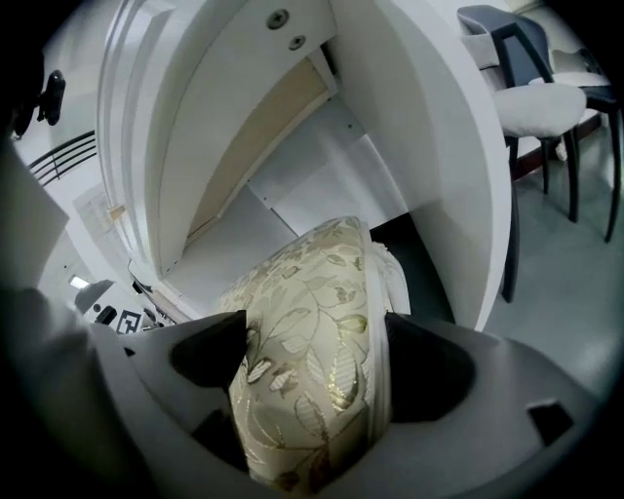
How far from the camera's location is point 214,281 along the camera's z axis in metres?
0.442

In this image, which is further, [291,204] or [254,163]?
[291,204]

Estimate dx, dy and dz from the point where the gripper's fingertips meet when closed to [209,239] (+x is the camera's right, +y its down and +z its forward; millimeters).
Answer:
(-381, -73, 366)

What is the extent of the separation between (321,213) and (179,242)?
601 millimetres

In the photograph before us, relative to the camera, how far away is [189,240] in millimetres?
394

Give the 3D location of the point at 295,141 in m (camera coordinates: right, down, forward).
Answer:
(-0.076, -0.418, 0.523)

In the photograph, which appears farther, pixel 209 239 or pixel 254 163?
pixel 209 239

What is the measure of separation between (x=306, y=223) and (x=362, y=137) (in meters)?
0.491

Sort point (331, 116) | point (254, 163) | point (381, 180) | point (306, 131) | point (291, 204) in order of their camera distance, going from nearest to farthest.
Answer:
point (254, 163) < point (331, 116) < point (306, 131) < point (381, 180) < point (291, 204)

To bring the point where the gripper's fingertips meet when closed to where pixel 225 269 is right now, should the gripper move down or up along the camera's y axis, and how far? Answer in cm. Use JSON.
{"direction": "down", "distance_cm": 3.9}

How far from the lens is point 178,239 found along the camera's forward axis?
274 millimetres

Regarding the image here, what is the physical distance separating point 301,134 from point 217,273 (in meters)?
0.612

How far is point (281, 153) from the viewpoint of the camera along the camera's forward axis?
1.849 ft

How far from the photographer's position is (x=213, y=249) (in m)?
0.474

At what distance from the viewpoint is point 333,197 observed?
2.183 feet

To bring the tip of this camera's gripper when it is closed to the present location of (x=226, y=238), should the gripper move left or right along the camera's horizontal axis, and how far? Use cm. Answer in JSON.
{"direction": "left", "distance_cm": 34.3}

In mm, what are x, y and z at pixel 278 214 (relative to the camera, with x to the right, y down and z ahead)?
(-201, -165, 790)

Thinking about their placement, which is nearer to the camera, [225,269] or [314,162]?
[225,269]

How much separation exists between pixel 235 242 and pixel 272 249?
0.185 m

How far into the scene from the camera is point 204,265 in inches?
16.88

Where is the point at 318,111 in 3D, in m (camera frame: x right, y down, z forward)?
(0.013, -0.490, 0.431)

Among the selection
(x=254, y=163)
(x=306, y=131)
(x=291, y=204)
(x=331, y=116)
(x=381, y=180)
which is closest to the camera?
(x=254, y=163)

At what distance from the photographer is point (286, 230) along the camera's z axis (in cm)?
81.8

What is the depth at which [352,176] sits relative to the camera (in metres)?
0.584

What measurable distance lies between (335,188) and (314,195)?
0.107 m

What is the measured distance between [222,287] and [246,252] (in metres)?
0.175

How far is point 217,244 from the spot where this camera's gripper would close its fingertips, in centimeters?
53.3
